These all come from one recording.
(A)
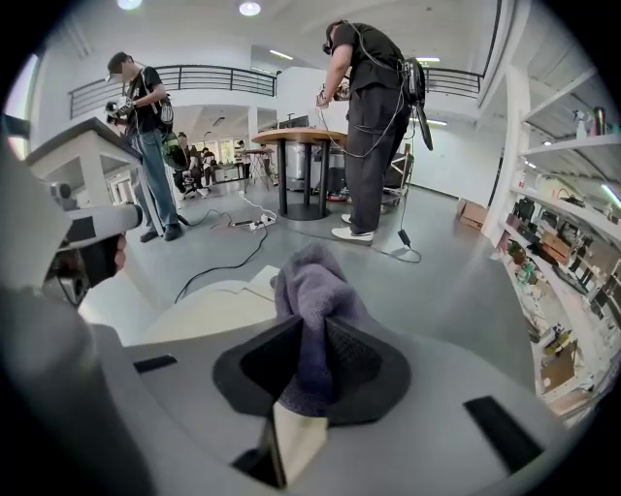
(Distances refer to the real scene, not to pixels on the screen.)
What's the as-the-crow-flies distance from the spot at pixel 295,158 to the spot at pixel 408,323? About 2480mm.
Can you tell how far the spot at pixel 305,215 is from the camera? About 1460mm.
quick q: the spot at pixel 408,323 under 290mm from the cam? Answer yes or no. No.
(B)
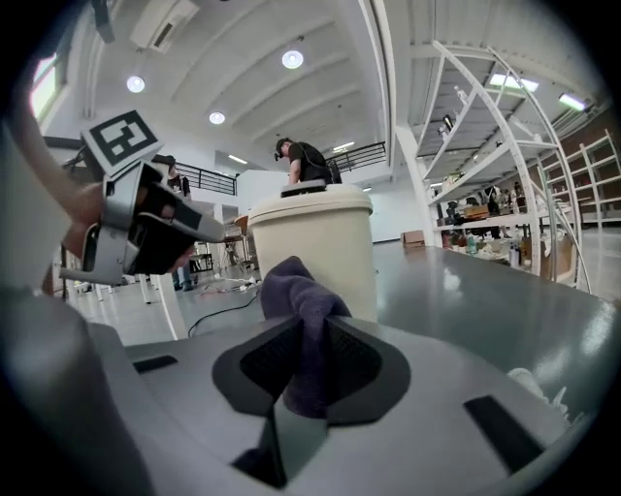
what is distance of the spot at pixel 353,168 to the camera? About 4876mm.
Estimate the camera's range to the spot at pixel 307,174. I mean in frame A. About 1599mm.
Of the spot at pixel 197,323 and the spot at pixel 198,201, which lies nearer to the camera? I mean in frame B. The spot at pixel 197,323.
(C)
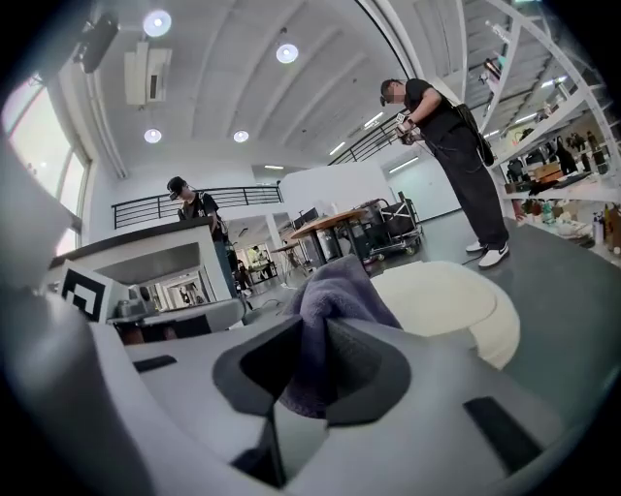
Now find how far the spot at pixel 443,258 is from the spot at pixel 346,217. About 1080mm.
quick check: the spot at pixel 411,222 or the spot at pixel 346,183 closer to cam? The spot at pixel 411,222.
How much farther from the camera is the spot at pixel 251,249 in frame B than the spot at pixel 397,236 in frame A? 1788mm.
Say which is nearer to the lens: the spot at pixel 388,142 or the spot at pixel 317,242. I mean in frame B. The spot at pixel 317,242.
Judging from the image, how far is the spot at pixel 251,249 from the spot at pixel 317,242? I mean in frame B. About 3018mm.
